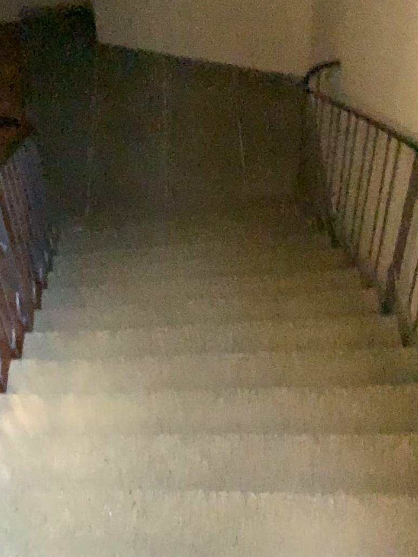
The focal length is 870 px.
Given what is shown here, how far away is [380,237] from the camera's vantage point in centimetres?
411

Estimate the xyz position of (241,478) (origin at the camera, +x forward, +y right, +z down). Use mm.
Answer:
(2583, 98, 599)

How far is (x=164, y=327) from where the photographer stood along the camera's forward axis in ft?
12.5

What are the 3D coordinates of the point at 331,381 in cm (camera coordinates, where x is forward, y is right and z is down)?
(318, 45, 37)

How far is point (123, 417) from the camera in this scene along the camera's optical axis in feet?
9.86

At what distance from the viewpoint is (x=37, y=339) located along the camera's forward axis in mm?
3748

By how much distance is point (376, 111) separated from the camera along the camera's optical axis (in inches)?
172

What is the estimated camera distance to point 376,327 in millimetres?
3637

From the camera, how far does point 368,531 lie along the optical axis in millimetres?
2323

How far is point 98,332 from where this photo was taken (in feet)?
12.5

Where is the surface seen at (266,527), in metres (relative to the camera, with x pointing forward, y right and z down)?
(2.34, 0.16, 0.68)

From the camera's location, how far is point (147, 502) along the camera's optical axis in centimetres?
247
